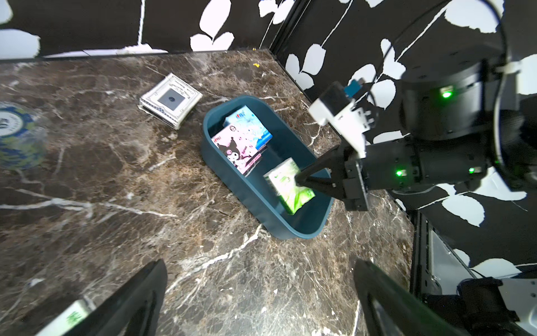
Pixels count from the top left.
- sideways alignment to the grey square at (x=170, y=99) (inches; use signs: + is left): +6.2
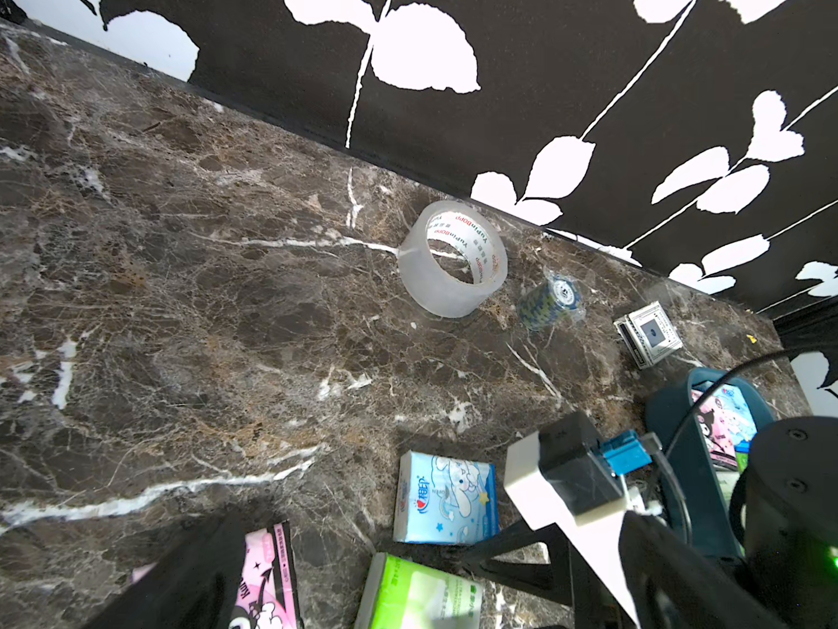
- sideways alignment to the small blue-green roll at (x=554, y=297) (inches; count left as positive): -4.5
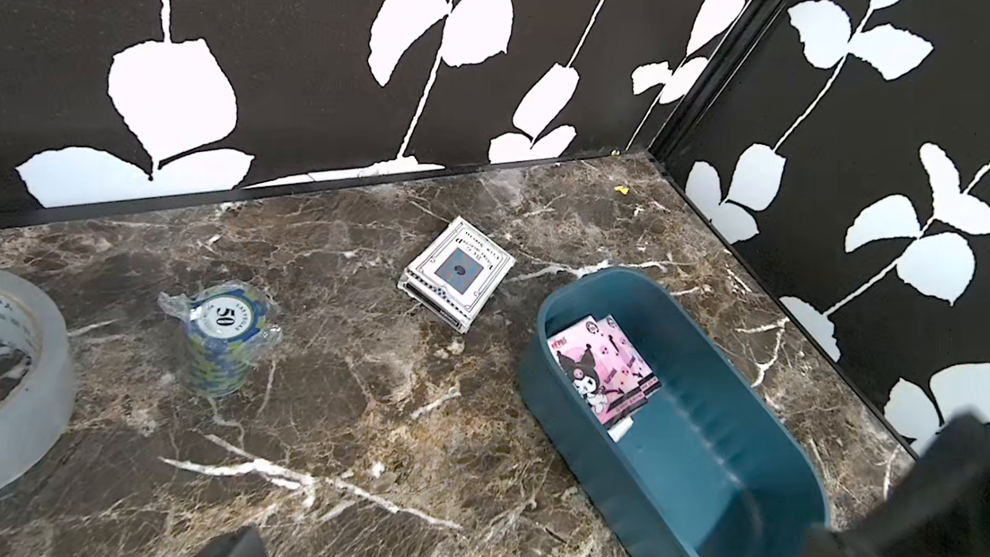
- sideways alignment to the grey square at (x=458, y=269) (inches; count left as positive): +2.8
